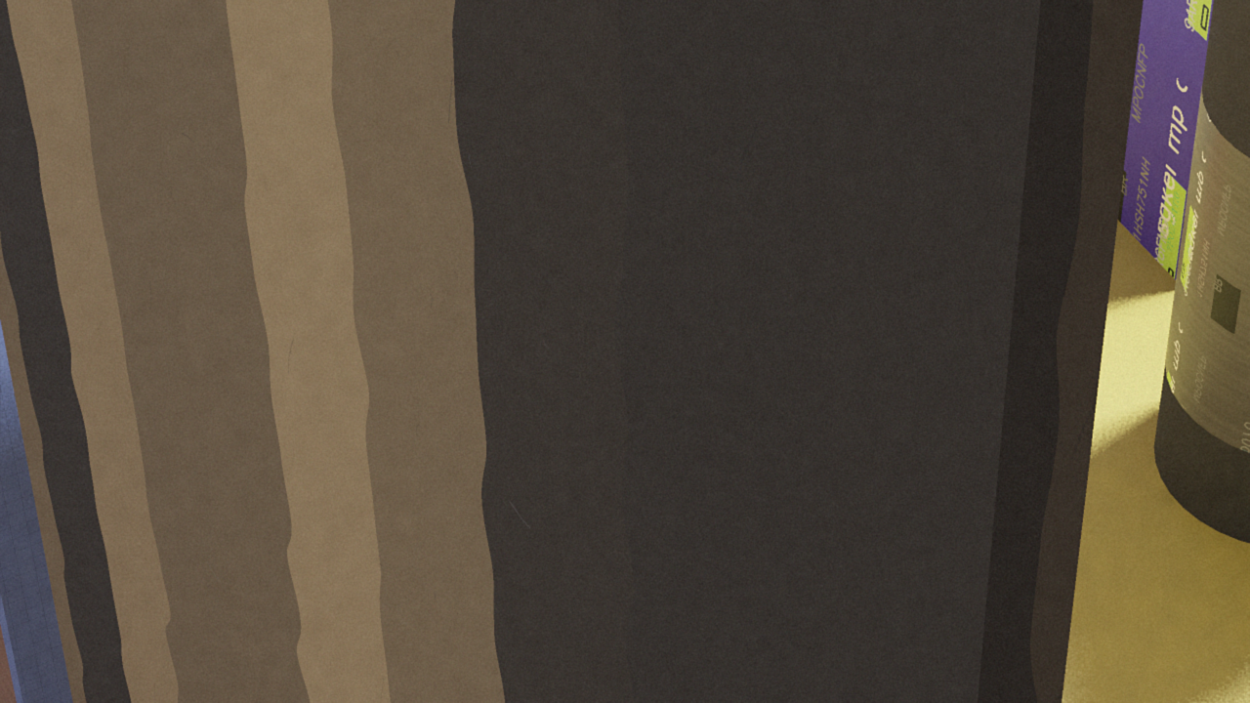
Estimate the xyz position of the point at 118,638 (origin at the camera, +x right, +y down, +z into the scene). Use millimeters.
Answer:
(-228, 129, 1480)

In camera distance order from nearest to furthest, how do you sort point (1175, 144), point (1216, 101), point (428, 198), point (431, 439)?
point (428, 198) → point (431, 439) → point (1216, 101) → point (1175, 144)

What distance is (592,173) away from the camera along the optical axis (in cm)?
72.3

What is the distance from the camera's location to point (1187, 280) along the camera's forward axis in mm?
1051

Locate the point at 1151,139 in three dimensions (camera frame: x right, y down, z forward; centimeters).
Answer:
(18.7, -7.6, 116.8)

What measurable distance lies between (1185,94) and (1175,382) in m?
0.115

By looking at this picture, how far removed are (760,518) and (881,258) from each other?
4.48 inches

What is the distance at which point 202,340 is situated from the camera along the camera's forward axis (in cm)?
112.8

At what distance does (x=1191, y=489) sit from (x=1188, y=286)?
0.079 meters

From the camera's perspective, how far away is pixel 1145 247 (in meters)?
1.197

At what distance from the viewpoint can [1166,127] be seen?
1.156 meters

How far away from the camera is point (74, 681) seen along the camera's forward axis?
5.377ft

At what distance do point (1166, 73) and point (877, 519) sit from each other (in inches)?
21.20

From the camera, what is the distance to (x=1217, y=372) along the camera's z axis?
3.454ft

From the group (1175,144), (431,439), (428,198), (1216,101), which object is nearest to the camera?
(428,198)

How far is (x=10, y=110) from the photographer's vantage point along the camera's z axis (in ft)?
4.291

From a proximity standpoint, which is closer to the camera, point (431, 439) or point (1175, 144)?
point (431, 439)

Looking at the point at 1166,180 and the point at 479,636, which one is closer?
the point at 479,636

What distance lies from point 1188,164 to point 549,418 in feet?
1.356

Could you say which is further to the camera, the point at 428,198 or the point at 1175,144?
the point at 1175,144

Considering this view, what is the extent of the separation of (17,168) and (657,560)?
0.633 metres

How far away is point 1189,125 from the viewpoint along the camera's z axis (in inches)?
44.91

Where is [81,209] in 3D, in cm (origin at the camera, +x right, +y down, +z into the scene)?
(-20.6, -5.4, 124.3)
